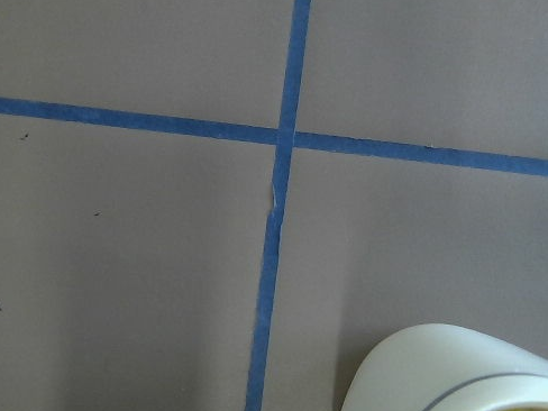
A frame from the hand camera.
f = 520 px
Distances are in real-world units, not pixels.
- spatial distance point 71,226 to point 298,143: 150 millimetres
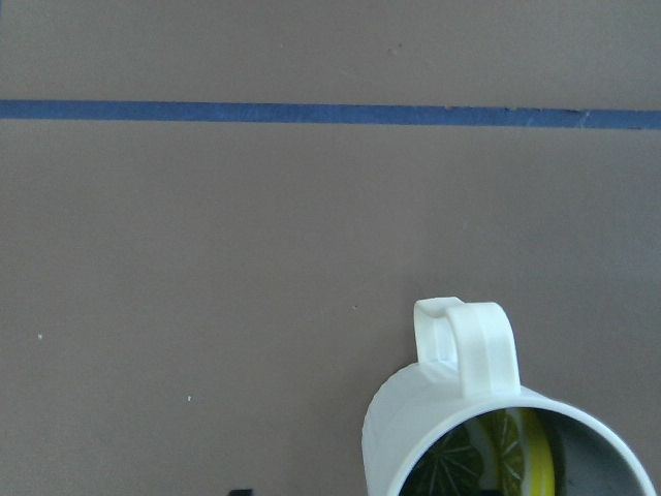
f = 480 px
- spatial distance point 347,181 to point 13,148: 168 millimetres
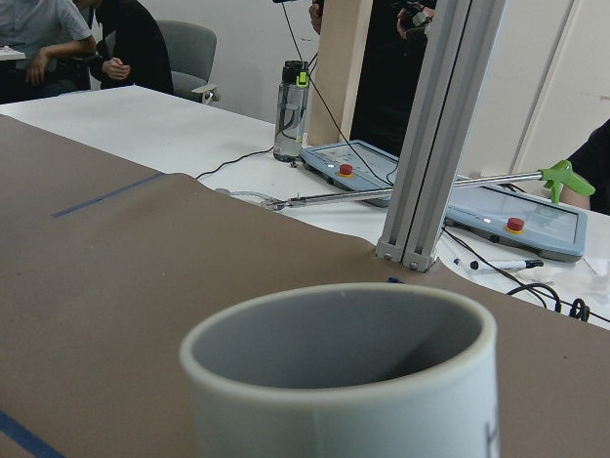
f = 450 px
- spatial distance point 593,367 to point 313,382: 402 millimetres
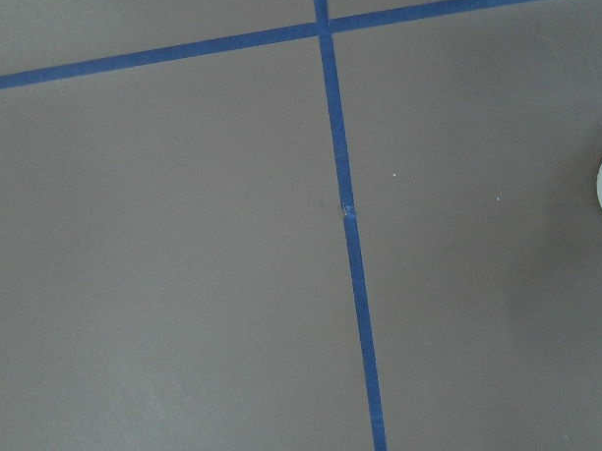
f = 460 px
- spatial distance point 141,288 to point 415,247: 216 millimetres
